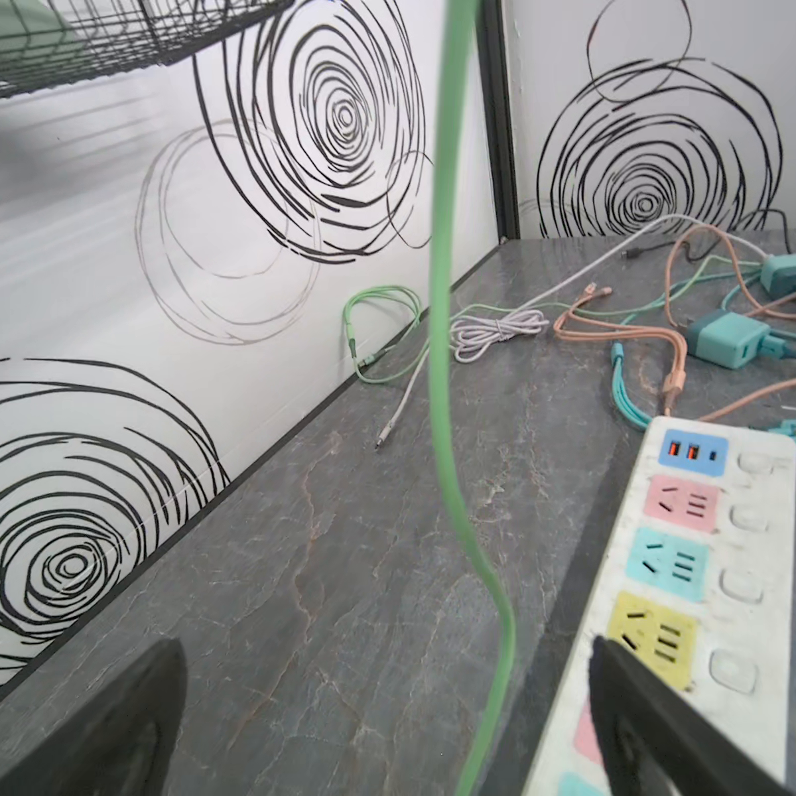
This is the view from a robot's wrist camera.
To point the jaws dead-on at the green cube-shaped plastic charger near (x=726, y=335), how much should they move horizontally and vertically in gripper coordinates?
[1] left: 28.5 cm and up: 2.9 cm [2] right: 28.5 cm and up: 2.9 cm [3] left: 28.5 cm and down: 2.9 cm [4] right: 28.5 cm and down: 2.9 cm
4
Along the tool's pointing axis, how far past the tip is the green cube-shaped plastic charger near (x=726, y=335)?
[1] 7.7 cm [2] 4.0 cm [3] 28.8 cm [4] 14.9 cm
3
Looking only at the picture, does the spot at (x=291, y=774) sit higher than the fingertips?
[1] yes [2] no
2
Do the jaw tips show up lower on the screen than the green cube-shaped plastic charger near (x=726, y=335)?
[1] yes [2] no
1
